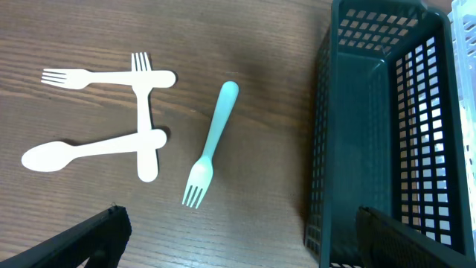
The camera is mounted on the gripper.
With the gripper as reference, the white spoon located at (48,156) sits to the left.
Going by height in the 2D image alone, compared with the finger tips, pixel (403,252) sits lower.
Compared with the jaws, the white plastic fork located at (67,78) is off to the left.
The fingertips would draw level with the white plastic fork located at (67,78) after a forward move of 9.0 in.
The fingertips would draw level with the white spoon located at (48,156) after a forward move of 6.3 in.
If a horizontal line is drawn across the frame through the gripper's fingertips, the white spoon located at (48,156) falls above it.
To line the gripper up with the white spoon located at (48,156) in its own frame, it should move 8.5 in left and 2.7 in down.
